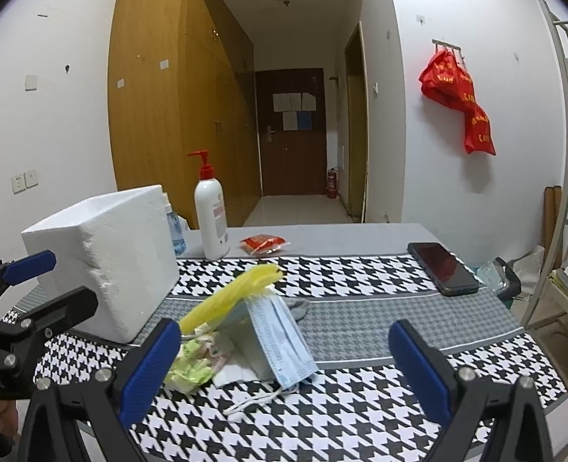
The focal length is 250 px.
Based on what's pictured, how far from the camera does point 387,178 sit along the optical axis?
154.0cm

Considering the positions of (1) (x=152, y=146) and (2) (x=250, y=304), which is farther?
(1) (x=152, y=146)

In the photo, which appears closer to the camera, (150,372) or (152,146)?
(150,372)

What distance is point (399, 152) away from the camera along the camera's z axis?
1.28 m

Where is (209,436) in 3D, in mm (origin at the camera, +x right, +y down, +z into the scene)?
(-63, 170, 150)

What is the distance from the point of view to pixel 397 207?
139.1 centimetres

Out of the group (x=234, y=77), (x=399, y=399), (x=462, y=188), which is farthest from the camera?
(x=234, y=77)

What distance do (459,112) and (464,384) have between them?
1.55 m

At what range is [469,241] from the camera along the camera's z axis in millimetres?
1312

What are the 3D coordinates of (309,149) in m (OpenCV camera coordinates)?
(0.388, -1.264, 3.750)

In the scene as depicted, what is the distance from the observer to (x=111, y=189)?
1.43m

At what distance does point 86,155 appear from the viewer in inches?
45.22

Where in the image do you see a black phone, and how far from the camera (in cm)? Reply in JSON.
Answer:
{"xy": [442, 268], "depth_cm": 35.1}

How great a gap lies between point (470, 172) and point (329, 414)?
1548mm

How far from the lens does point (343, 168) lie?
3.13 meters

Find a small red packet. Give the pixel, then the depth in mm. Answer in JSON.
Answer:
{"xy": [263, 243], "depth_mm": 455}

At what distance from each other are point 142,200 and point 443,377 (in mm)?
349

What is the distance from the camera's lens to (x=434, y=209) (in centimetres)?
127.3

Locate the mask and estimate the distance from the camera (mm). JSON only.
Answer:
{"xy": [281, 338], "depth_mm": 215}

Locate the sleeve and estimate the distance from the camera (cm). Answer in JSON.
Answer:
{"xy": [228, 297], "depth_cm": 21.0}

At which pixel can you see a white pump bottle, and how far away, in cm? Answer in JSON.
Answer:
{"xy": [210, 220], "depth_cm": 42.6}

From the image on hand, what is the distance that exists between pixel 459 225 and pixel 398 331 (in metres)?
1.58
